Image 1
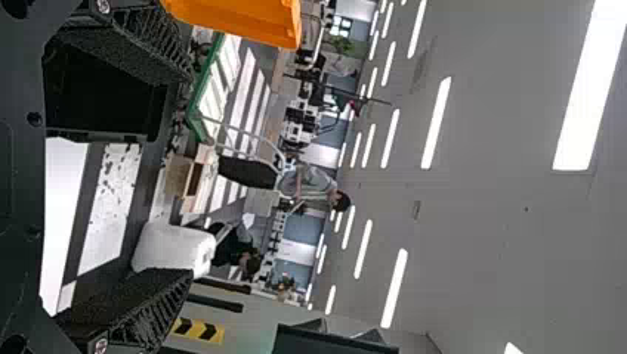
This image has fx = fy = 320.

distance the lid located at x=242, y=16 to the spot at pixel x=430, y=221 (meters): 3.84
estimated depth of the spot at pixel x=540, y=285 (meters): 1.99
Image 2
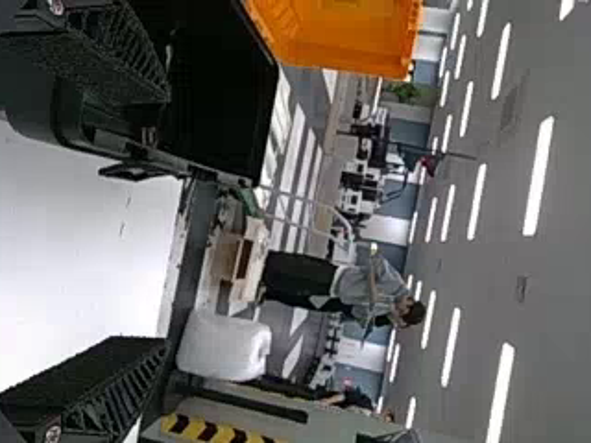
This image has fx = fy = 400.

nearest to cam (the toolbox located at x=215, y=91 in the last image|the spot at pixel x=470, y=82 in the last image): toolbox located at x=215, y=91 in the last image
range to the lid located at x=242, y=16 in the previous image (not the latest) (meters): 0.46
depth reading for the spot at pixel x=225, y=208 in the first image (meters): 5.16
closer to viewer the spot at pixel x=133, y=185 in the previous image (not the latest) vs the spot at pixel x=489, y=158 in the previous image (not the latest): spot at pixel x=133, y=185 in the previous image (not the latest)
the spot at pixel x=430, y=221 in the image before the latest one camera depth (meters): 3.90
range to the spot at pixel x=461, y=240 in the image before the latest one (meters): 3.05
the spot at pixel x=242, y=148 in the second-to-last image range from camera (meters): 5.27
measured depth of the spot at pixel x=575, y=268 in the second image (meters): 3.07
